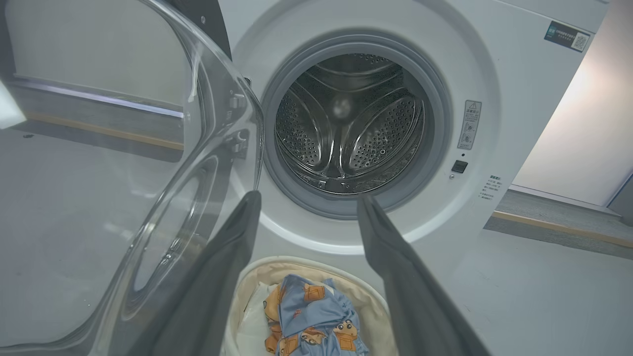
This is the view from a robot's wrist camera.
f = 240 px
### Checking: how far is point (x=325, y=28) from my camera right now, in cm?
35.2 cm

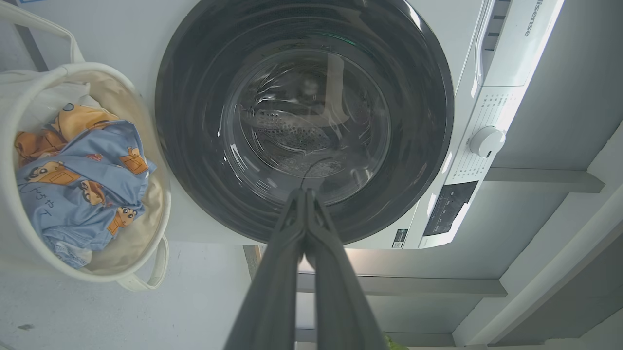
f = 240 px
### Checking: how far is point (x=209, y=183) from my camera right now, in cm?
45.5 cm

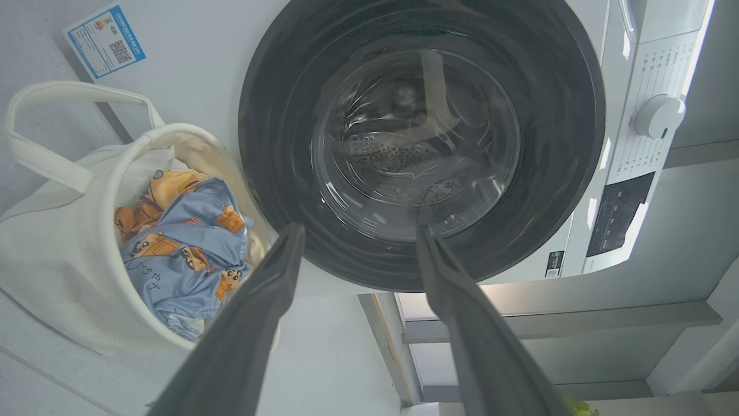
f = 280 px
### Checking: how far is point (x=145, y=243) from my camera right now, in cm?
34.2 cm

